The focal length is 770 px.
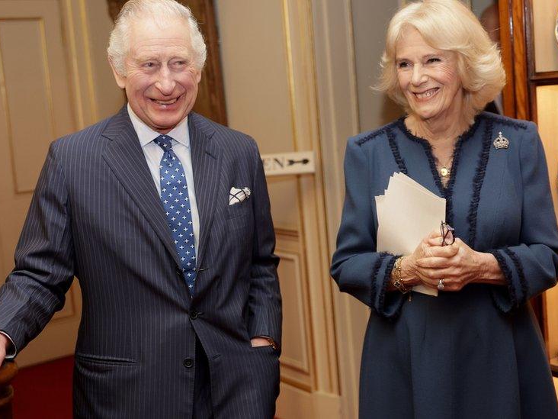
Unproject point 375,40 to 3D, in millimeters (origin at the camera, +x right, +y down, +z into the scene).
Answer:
(409, -718, 3299)

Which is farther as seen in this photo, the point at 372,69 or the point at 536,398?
the point at 372,69

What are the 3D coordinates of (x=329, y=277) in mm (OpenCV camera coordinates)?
(235, 315, 3608)

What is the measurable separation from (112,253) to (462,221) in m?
0.84

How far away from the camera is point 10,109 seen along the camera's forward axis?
5197mm

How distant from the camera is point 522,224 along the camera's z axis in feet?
6.28

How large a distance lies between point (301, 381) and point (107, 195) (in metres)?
2.45

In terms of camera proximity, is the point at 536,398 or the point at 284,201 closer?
the point at 536,398

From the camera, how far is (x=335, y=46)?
3365mm

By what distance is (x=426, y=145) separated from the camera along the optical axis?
6.47 feet

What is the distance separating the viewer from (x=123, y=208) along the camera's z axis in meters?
1.73

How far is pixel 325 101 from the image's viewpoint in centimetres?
343

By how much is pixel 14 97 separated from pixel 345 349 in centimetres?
299

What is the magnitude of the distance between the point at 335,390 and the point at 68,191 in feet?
7.59

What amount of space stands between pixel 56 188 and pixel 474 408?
44.5 inches

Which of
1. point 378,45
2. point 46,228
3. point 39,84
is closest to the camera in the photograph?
point 46,228

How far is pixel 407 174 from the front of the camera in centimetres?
195

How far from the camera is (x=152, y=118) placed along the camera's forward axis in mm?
1772

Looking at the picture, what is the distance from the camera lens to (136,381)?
1.73m

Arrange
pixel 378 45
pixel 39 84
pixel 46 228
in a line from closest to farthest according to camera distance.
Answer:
pixel 46 228 → pixel 378 45 → pixel 39 84

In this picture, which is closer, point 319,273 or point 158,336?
point 158,336

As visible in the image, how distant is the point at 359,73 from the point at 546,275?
172 centimetres

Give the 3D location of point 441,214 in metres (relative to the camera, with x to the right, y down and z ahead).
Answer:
(0.38, 0.01, 1.82)
